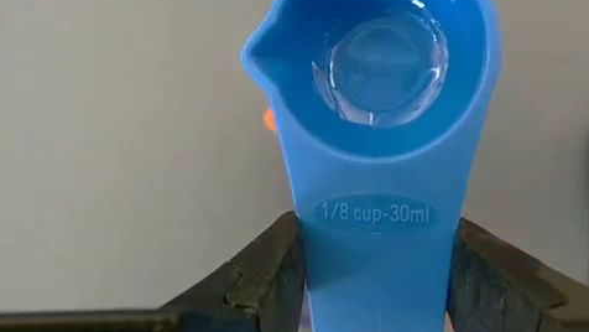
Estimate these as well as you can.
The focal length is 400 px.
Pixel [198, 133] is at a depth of 23.9 centimeters.
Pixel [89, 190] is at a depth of 24.1 centimeters.
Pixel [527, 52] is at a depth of 22.8 centimeters.
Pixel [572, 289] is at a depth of 6.1 centimeters.
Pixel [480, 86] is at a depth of 8.0 centimeters.
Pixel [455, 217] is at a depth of 8.9 centimeters.
